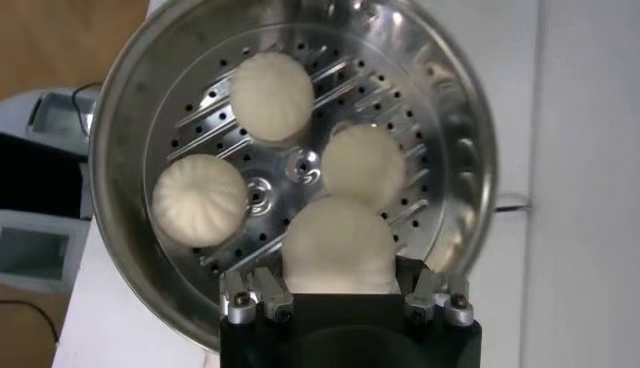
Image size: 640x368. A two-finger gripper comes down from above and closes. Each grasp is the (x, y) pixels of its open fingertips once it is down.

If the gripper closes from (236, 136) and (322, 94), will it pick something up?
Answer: Yes

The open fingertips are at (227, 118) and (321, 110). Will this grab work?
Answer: Yes

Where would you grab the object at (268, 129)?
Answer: [[224, 111], [320, 92]]

